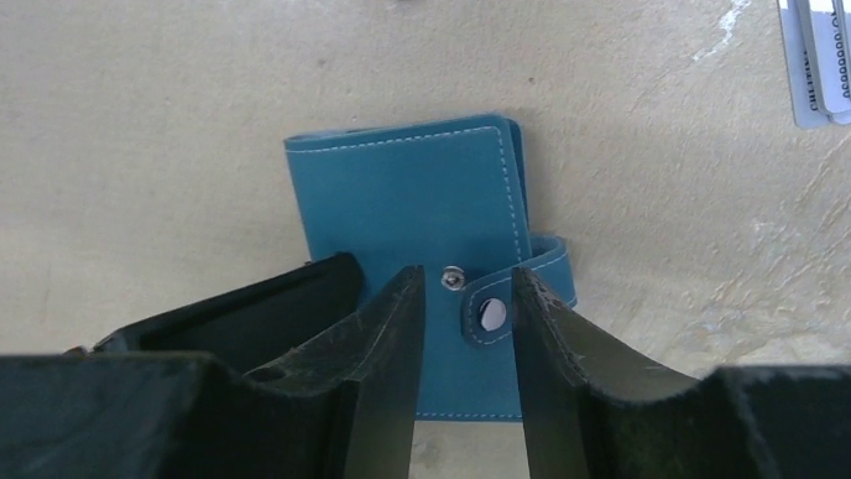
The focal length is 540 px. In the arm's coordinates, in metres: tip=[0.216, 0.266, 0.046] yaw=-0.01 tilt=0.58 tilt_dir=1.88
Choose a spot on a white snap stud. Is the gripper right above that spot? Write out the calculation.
White snap stud: at (450, 277)
Spot straight below the gripper: (482, 254)
Error right in the image ≈ -0.010 m
Error up in the image ≈ -0.009 m
Image right, in the arm's axes = (cos(yaw), sin(yaw)) = (cos(-0.01), sin(-0.01)) = (1.000, -0.010)
Image up, in the arm's axes = (-sin(yaw), cos(yaw)) = (0.010, 1.000)
Move = error right * image right + error up * image up = -0.010 * (1.000, -0.010) + (-0.009) * (0.010, 1.000) = (-0.010, -0.009) m
New position = tip + move = (0.216, 0.266) + (-0.010, -0.009) = (0.206, 0.257) m
Length of the move = sqrt((-0.010)^2 + (-0.009)^2) = 0.013 m
Lined up (within 0.02 m)? 0.013 < 0.02, so yes
